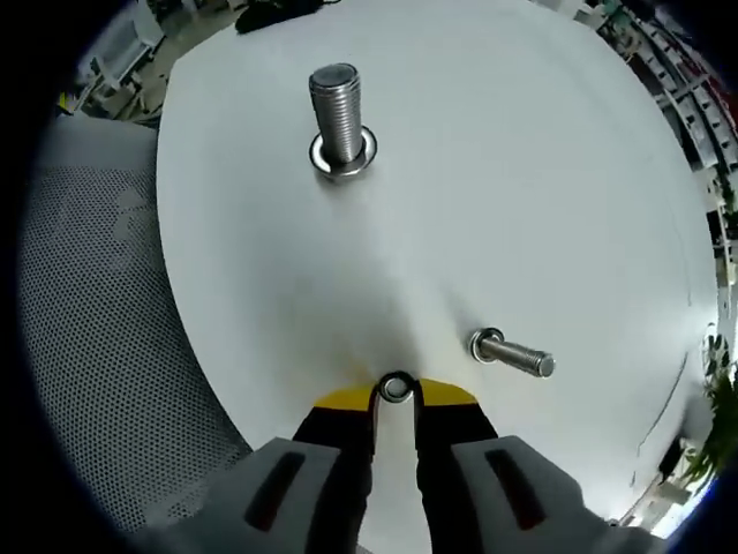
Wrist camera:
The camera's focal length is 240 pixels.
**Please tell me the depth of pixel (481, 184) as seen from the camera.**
approx. 5.4 inches

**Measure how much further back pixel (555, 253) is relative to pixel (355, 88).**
approx. 2.5 inches

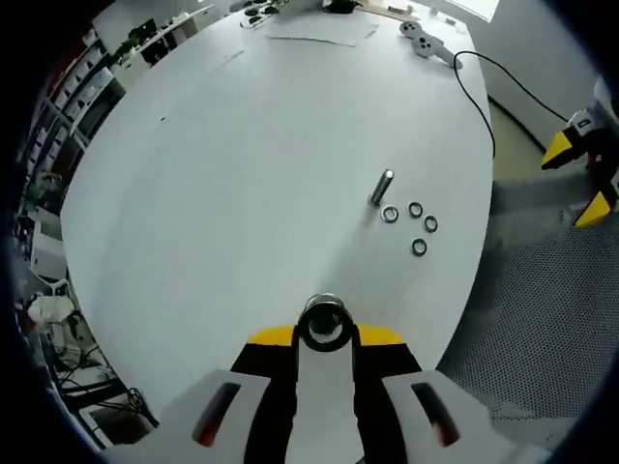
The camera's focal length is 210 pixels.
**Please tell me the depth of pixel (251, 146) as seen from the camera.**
approx. 9.4 inches

